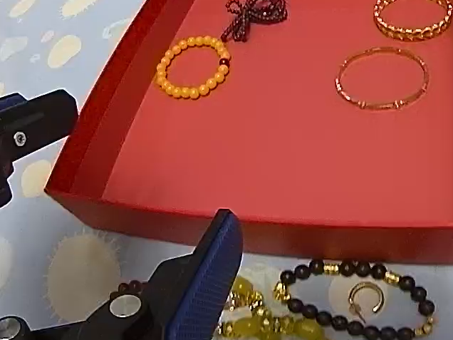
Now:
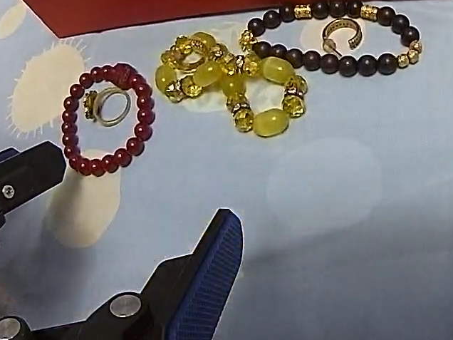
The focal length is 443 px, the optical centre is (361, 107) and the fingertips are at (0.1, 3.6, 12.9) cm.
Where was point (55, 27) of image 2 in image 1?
[85, 219]
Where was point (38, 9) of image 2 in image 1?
[66, 205]
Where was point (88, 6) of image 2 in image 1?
[122, 222]
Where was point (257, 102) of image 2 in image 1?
out of view
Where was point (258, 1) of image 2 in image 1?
[290, 249]
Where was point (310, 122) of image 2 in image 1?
out of view
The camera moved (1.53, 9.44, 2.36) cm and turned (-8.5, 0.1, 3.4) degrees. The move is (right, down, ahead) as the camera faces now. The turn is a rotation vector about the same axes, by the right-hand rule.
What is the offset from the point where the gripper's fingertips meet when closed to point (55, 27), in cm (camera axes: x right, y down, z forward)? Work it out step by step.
Match in image 1: (85, 219)
Lens distortion: too large to triangulate
Estimated depth: about 21.6 cm
Right of the camera: about -18.4 cm
Down from the camera: about -4.8 cm
Offset = (right, down, depth) - fingertips = (-18.4, -4.8, 21.6) - (0.1, 3.6, 12.9) = (-18.5, -8.4, 8.7) cm
Would the fingertips close on that exact spot? no
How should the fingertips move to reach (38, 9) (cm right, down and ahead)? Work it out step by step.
Match in image 1: (66, 205)
Lens distortion: too large to triangulate
Estimated depth: about 20.1 cm
Right of the camera: about -18.7 cm
Down from the camera: about -5.6 cm
Offset = (right, down, depth) - fingertips = (-18.7, -5.6, 20.1) - (0.1, 3.6, 12.9) = (-18.8, -9.2, 7.2) cm
Would the fingertips close on that exact spot? no
